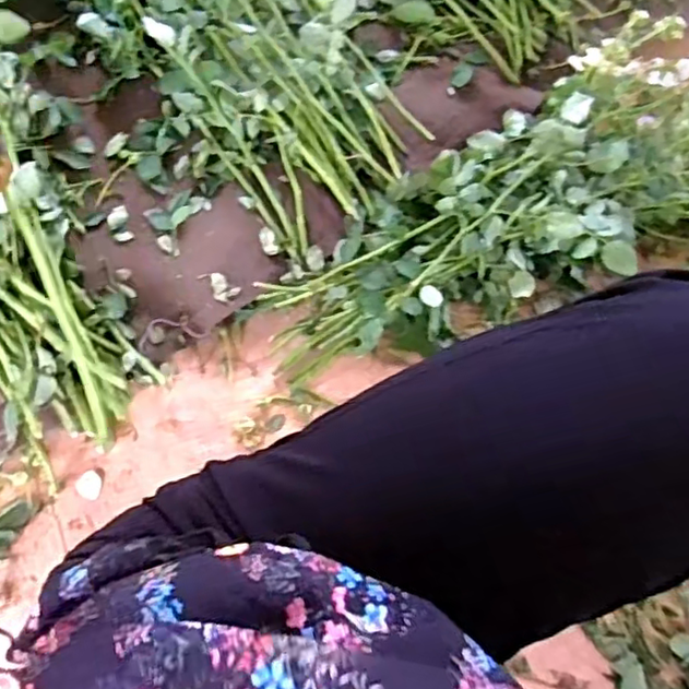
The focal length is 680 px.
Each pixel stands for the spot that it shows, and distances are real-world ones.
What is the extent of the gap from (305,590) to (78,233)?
46.1cm

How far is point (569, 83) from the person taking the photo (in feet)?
2.368

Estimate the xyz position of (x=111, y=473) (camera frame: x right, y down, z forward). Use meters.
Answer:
(-0.217, 0.117, 0.630)

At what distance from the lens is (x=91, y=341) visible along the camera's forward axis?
1.981ft

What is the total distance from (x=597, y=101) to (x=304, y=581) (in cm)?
60.7

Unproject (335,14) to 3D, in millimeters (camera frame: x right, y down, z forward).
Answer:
(-7, -342, 668)

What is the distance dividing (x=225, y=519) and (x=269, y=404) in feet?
0.895

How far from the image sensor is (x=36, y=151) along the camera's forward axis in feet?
2.093

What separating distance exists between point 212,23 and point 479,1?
0.317 m

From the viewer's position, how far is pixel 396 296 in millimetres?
656

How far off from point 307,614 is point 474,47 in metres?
0.657

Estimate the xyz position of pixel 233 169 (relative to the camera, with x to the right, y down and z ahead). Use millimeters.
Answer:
(-116, -183, 681)

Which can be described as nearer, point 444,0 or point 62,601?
point 62,601

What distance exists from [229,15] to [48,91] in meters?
0.214

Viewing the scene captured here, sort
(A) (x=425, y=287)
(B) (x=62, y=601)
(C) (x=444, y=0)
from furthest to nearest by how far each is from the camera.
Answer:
(C) (x=444, y=0) → (A) (x=425, y=287) → (B) (x=62, y=601)

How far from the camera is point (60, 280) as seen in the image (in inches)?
23.27

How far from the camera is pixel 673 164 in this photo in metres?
0.715

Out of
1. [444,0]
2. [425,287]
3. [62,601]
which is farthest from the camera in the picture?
[444,0]

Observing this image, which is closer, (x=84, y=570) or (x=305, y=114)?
(x=84, y=570)

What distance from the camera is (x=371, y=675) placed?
23.0 cm

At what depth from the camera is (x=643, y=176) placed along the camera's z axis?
68.5 cm

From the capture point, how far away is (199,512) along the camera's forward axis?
0.412 meters
